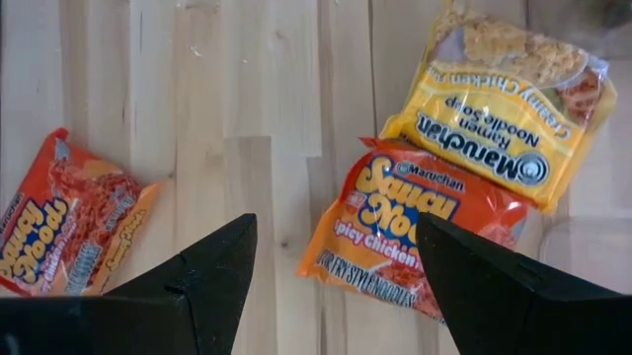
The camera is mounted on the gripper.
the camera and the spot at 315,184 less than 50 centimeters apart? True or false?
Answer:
true
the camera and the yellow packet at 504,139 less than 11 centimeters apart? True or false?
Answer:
false
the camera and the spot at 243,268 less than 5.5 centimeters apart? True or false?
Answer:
false
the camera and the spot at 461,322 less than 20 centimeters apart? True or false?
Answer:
true
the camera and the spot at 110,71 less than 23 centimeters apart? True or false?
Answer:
false
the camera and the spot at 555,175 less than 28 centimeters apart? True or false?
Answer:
true
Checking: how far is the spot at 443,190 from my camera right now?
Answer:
~22.4 centimeters
